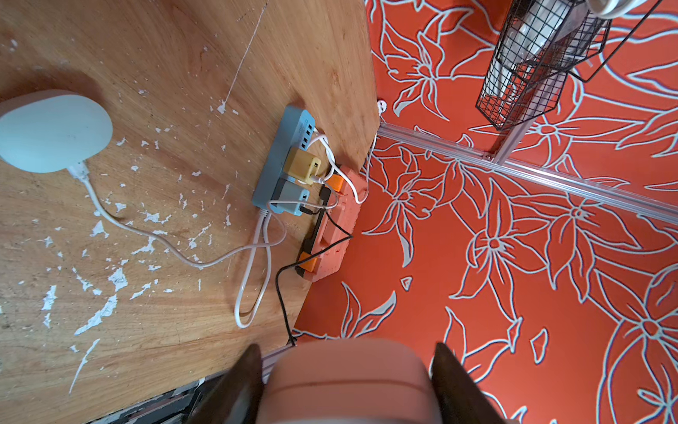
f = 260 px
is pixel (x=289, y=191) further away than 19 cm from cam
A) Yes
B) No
A)

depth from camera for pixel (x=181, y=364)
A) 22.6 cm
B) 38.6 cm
B)

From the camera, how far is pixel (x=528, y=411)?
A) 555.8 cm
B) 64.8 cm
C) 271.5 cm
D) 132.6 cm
B)

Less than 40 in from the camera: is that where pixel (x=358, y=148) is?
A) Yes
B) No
A)

